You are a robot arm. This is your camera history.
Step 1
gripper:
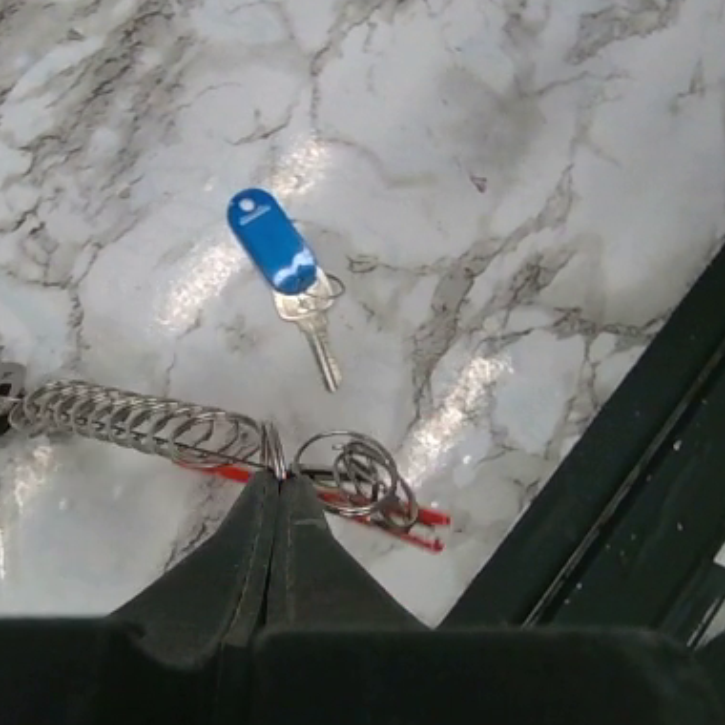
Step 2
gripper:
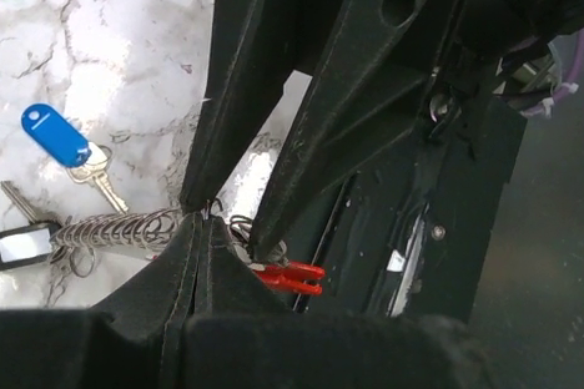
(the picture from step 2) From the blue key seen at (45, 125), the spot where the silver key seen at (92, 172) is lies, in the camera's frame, 2.8 cm right, 2.9 cm down and 0.5 cm forward.
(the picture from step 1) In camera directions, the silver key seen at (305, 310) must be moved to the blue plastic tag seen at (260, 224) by 1.9 cm left, 3.5 cm up and 0.3 cm back.
